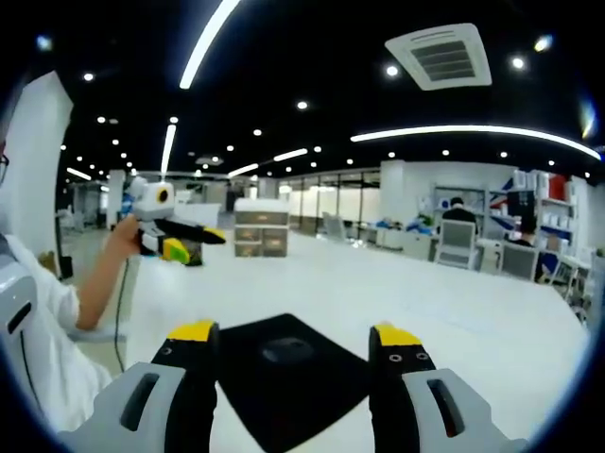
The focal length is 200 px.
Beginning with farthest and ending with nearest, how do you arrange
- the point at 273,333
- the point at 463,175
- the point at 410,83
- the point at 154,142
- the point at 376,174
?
the point at 376,174
the point at 154,142
the point at 463,175
the point at 410,83
the point at 273,333

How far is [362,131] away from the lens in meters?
3.659

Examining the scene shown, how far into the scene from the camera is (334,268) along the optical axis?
75.5cm

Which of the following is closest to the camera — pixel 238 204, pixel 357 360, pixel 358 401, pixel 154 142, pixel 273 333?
pixel 358 401

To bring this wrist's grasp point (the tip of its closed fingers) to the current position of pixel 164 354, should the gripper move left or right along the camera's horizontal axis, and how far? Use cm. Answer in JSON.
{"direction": "left", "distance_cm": 7.0}

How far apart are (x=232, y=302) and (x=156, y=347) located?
22.5 cm

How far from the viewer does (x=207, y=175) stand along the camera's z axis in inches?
214.31

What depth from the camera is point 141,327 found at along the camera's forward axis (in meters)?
0.264

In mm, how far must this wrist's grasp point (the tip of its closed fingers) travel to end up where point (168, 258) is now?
231

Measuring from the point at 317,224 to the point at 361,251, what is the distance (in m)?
4.683

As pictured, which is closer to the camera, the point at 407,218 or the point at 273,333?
the point at 273,333

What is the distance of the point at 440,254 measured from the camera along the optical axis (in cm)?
184.5

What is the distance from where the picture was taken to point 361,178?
5.373 meters

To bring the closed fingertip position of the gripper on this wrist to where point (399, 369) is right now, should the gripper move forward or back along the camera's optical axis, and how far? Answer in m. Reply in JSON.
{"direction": "back", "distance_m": 0.069}

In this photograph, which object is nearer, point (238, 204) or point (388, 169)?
point (238, 204)

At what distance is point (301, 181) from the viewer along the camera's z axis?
5.824 meters

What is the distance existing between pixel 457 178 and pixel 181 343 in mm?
5266

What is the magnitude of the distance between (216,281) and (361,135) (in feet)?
13.107

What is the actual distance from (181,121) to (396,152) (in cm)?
510.1

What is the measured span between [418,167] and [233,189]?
5030mm

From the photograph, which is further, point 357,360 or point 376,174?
point 376,174

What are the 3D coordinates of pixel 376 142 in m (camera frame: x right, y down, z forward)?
(1.885, -2.220, 4.193)

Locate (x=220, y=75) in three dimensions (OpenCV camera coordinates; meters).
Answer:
(-1.059, -2.168, 1.946)

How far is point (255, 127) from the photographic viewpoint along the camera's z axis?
381.9 centimetres

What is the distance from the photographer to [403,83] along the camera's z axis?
182.8 cm

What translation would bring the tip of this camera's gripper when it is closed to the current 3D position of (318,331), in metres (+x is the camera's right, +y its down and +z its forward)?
(0.026, 0.129, 0.218)

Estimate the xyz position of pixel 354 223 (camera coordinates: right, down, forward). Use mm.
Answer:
(1579, -311, 5530)
